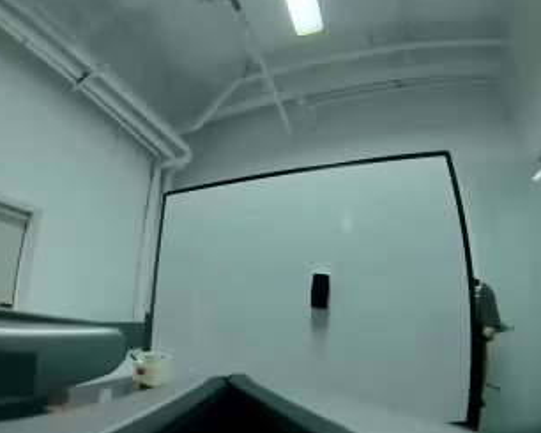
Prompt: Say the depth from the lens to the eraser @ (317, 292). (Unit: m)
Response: approximately 0.839 metres

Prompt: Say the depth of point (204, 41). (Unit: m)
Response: approximately 2.312 metres

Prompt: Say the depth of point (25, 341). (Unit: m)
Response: approximately 0.066 metres

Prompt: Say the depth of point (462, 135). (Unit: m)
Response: approximately 2.323 metres

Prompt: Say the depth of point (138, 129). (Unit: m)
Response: approximately 2.213 metres

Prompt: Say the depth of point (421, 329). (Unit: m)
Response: approximately 0.725 metres

